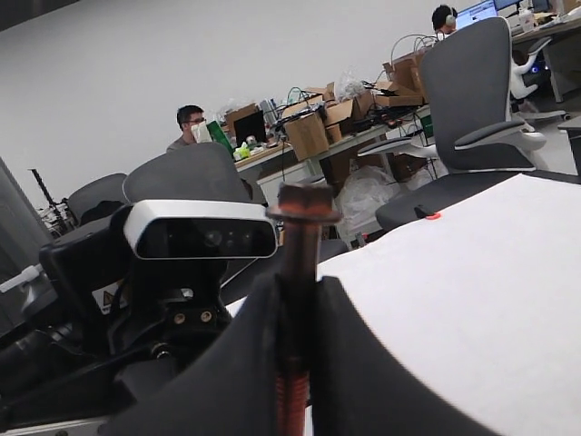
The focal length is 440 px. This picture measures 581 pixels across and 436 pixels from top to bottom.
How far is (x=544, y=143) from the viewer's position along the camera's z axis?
1314 mm

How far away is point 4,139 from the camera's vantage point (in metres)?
3.085

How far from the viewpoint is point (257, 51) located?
3.045 m

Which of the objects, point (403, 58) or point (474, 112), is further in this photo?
point (403, 58)

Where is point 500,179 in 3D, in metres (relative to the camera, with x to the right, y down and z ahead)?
(0.644, -0.056, 1.405)

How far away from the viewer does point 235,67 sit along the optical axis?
3.061 m

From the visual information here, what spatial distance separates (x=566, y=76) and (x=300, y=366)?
366.7 centimetres

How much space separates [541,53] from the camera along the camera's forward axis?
3.117m

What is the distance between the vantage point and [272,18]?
9.882ft

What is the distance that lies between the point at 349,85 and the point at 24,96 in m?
2.307

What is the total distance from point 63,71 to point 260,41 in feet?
4.465

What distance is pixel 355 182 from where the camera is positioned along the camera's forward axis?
2.321m

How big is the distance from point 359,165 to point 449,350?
6.644 feet

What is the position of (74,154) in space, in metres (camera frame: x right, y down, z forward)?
(-1.540, -0.295, 3.118)

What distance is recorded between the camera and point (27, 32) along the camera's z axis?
9.909ft

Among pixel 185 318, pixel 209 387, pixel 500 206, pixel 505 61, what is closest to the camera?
pixel 209 387

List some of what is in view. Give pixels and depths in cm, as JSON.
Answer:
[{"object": "bolt", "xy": [299, 246], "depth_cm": 10.4}]

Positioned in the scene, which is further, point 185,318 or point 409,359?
point 409,359
